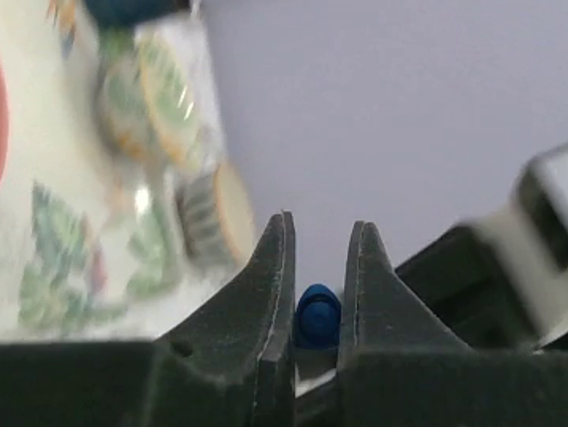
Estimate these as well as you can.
[INFO] distance from camera to the spot at (105,297) (centimetres): 46.6
[INFO] camera-to-spot at (456,359) distance (centimetres): 3.4
[INFO] the spot at (500,129) depth value (centimetres): 83.1
